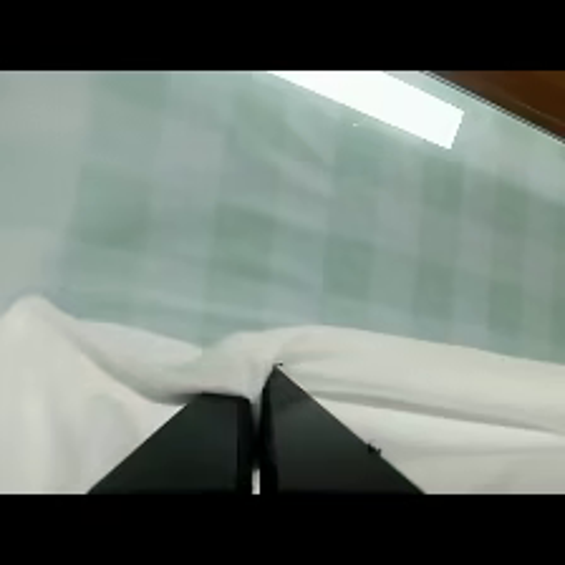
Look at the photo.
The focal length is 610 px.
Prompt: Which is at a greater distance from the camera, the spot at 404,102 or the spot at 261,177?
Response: The spot at 404,102, by depth.

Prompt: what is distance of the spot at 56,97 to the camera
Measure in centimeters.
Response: About 29.6 cm.

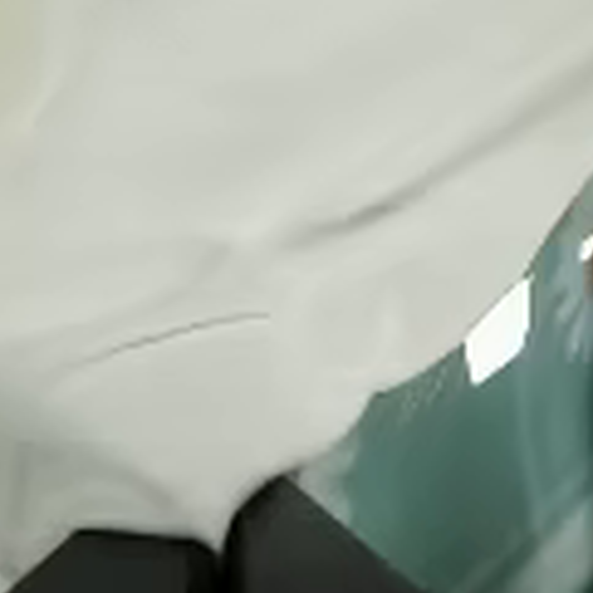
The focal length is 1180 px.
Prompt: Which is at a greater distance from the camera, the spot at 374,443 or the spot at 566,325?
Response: The spot at 566,325, by depth.

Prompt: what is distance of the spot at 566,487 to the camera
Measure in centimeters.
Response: About 66.8 cm.

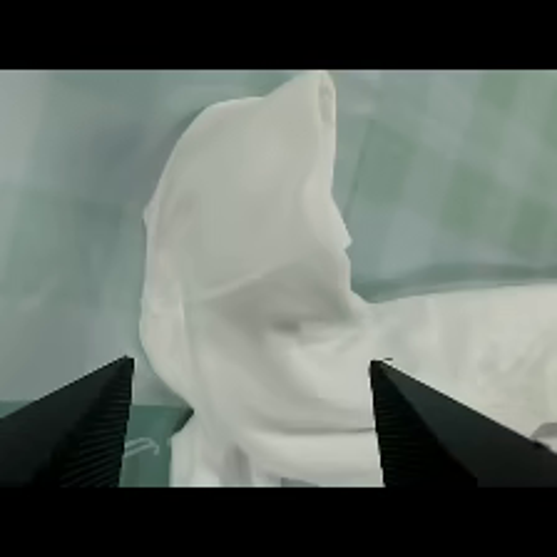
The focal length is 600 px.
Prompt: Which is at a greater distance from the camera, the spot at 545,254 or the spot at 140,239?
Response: The spot at 545,254, by depth.

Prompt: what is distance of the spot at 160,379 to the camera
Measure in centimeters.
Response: About 26.5 cm.

